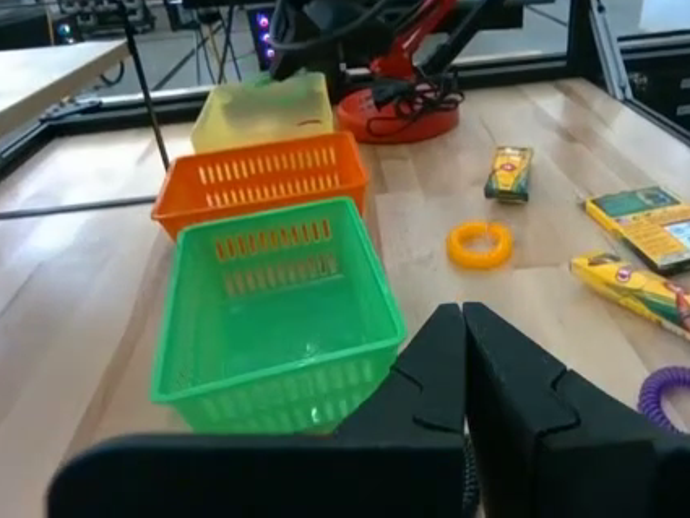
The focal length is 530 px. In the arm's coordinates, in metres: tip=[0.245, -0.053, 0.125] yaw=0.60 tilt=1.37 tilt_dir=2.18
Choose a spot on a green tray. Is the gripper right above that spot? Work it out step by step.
Green tray: pixel (273, 315)
Spot straight below the gripper: below the picture
Gap right in the picture ≈ -0.114 m
Gap up in the picture ≈ 0.180 m
Picture right, in the arm's axes = (cos(yaw), sin(yaw)) = (cos(0.60), sin(0.60)) = (0.825, 0.565)
Picture up, in the arm's axes = (-sin(yaw), cos(yaw)) = (-0.565, 0.825)
Move = gap right × picture right + gap up × picture up = -0.114 × (0.825, 0.565) + 0.180 × (-0.565, 0.825) = (-0.196, 0.084) m
Goal = tip + move = (0.245, -0.053) + (-0.196, 0.084) = (0.049, 0.031) m
Distance to move = √((-0.196)² + 0.084²) = 0.213 m
Lined up (within 0.02 m)? 0.213 ≥ 0.02, so no
